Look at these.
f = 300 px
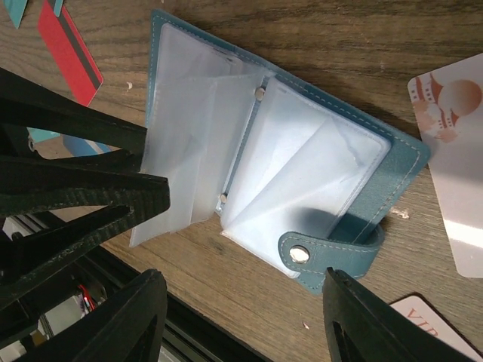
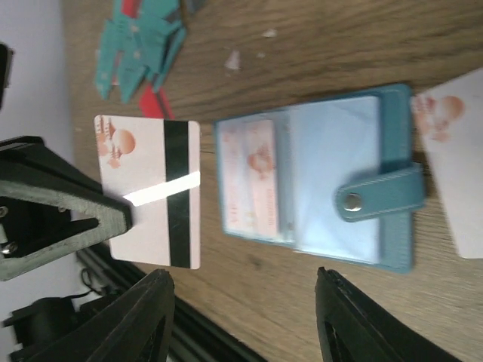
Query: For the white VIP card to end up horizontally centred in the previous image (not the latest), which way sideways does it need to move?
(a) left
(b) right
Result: (a)
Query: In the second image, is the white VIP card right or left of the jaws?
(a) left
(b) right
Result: (a)
